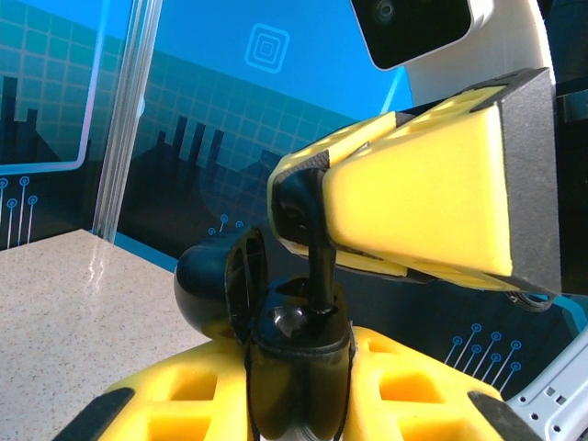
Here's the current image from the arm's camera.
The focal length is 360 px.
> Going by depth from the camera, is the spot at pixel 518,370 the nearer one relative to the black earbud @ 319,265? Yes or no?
No
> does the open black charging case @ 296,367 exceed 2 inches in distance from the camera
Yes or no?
Yes
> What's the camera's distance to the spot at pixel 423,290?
About 26.5 inches
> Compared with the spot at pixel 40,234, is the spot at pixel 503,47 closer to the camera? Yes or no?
Yes
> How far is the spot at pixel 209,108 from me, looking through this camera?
About 28.4 inches
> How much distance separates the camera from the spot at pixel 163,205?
About 31.3 inches
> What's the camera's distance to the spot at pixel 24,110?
About 22.5 inches
